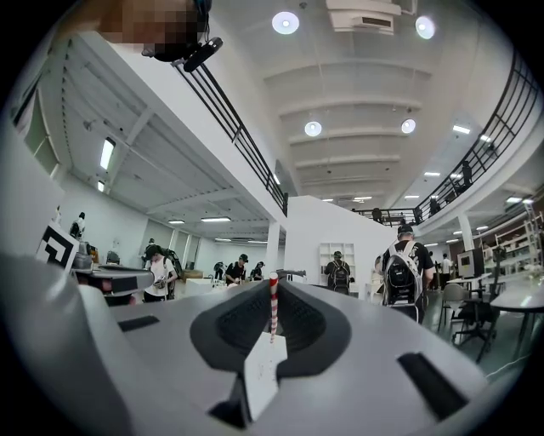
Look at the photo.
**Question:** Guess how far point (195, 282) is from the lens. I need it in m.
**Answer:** 3.74

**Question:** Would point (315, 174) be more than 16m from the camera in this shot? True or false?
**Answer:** False.

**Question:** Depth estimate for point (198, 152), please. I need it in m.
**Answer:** 1.46

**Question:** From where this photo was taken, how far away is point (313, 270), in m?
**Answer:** 3.62

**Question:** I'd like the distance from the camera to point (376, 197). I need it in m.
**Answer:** 7.84

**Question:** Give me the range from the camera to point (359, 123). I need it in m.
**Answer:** 4.07

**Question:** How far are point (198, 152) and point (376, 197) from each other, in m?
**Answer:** 10.54

